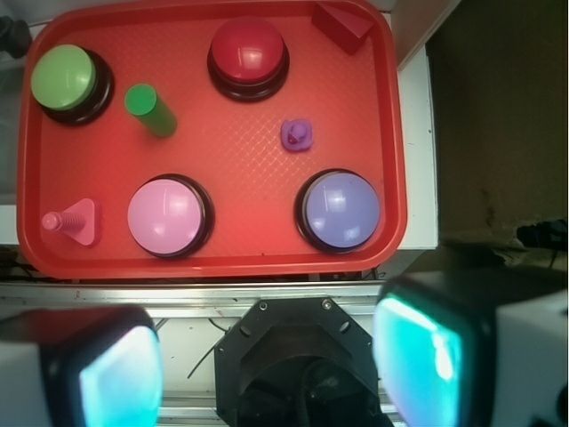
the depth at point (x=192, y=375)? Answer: 29.9cm
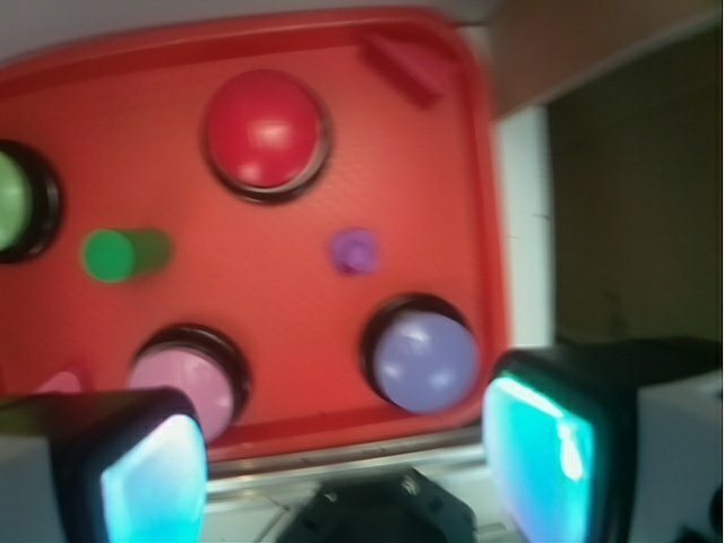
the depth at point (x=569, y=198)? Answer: 28.3cm
